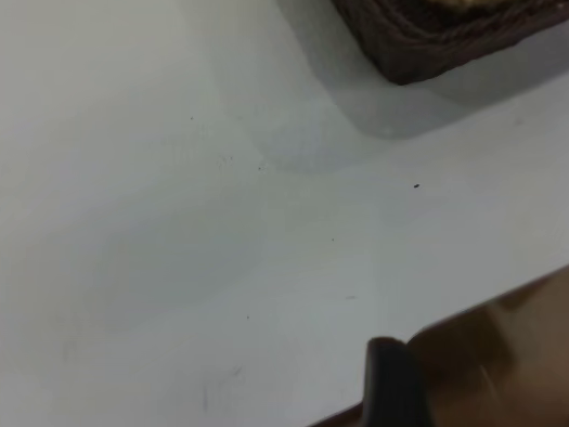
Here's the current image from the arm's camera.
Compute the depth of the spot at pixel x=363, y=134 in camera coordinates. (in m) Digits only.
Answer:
0.470
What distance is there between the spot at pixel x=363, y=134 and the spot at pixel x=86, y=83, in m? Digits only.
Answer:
0.203
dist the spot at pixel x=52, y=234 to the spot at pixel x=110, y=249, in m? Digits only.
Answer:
0.040
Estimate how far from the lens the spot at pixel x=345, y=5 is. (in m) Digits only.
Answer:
0.465
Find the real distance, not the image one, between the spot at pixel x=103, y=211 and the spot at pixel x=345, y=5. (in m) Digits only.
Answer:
0.218
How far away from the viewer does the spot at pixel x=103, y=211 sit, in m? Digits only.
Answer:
0.449
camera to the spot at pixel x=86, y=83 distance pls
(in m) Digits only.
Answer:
0.484
